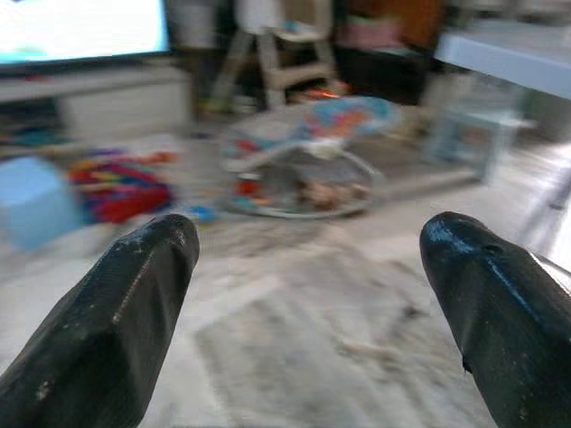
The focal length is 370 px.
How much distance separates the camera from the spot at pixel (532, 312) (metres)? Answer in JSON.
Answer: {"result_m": 0.060}
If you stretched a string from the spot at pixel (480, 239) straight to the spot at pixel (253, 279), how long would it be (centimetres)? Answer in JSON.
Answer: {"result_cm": 103.3}
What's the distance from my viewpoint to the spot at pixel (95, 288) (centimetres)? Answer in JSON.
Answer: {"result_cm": 6.3}
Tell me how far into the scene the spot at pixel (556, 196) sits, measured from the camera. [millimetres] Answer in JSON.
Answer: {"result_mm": 950}
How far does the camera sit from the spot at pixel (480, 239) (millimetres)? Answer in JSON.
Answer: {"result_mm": 79}
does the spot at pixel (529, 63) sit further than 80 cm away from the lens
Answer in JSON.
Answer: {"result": false}
